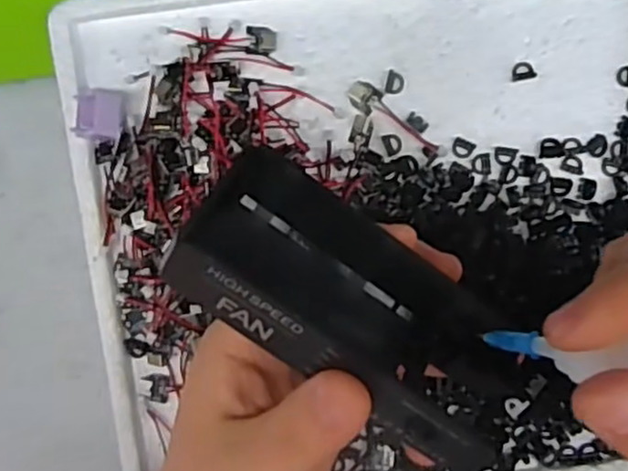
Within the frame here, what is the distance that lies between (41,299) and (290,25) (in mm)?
178

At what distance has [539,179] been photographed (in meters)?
0.318

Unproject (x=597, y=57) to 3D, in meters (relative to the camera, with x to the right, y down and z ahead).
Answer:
(0.133, -0.083, 0.317)

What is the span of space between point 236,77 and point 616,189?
0.183 m

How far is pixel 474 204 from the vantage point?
31.8cm

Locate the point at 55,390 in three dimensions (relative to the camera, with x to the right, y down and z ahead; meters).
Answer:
(-0.125, 0.076, 0.354)

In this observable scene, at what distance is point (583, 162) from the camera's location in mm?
317

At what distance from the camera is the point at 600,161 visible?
1.038ft

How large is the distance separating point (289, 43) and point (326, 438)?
0.650 ft

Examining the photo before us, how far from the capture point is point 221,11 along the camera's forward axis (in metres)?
0.326

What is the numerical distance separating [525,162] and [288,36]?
0.404 ft

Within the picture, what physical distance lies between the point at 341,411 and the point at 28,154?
23.9cm

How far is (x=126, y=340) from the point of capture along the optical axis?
1.084 ft

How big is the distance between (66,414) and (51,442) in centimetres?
1.5

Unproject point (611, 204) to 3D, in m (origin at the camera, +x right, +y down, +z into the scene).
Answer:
(0.139, -0.014, 0.314)

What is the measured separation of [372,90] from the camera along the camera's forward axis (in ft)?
1.056

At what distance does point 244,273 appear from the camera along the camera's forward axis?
18.0cm

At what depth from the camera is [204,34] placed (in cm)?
32.3
